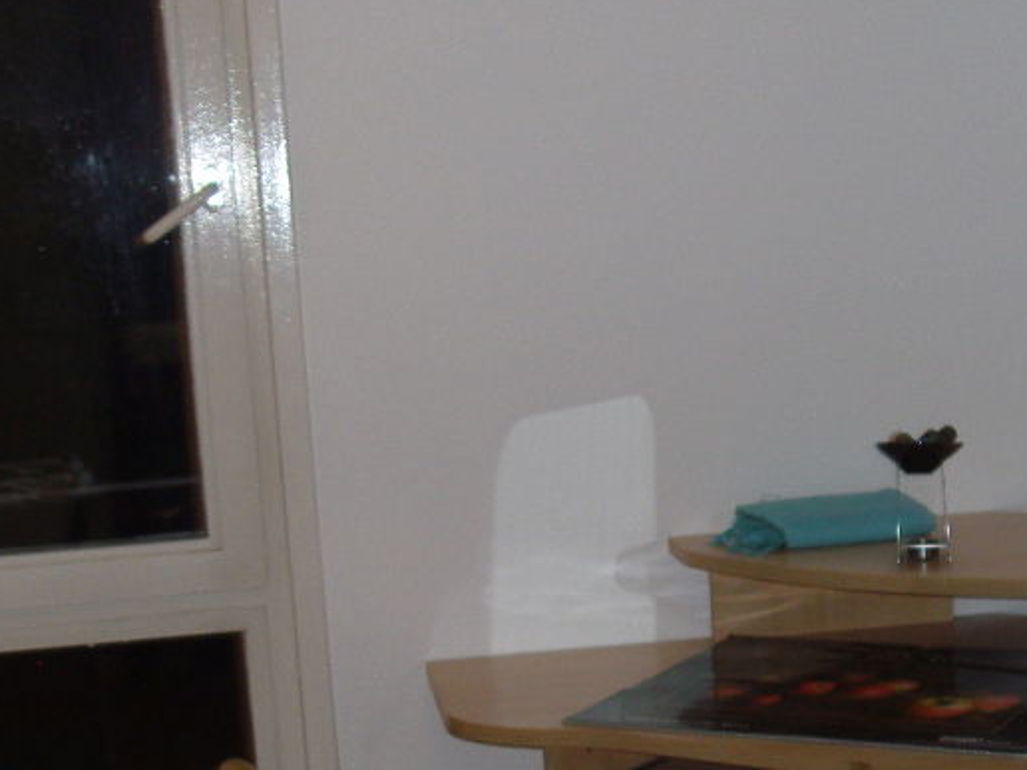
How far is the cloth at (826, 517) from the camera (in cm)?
298.5
